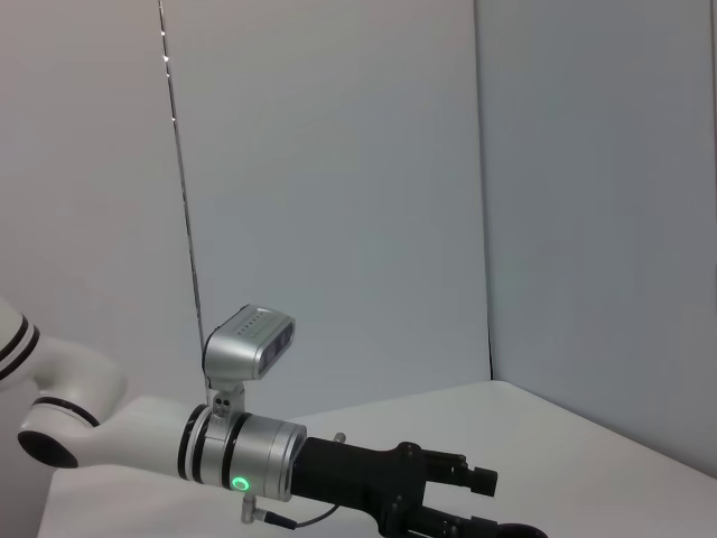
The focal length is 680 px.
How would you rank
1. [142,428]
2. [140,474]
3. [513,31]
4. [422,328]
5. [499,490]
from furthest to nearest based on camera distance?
[422,328] > [513,31] > [140,474] > [499,490] > [142,428]

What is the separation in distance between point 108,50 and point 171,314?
301 millimetres

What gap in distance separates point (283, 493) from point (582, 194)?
47.5 cm

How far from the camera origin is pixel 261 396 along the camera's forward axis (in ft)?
2.830

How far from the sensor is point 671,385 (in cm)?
67.9

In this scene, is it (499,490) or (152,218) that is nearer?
(499,490)

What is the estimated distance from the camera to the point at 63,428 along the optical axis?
0.489 meters

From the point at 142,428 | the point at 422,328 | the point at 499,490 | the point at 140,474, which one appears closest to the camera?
the point at 142,428

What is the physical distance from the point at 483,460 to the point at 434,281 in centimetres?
28.5

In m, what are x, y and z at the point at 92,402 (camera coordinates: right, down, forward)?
(-0.202, 0.098, 0.505)

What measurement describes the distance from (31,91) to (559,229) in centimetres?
60.2

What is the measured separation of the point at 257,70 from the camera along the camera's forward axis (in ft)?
2.630

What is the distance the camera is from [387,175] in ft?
2.884

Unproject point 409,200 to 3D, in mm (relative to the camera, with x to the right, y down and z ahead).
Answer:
(57, -93, 895)

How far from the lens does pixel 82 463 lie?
0.493m

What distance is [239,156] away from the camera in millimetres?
808

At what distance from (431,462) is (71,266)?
48.2cm

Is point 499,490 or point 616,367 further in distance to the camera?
point 616,367

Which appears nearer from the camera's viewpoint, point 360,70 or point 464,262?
point 360,70

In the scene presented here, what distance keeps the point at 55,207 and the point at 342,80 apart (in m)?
0.364

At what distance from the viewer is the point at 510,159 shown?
0.869 meters

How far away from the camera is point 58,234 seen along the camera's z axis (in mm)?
753

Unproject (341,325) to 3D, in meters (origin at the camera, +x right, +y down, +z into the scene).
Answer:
(-0.033, 0.072, 0.886)
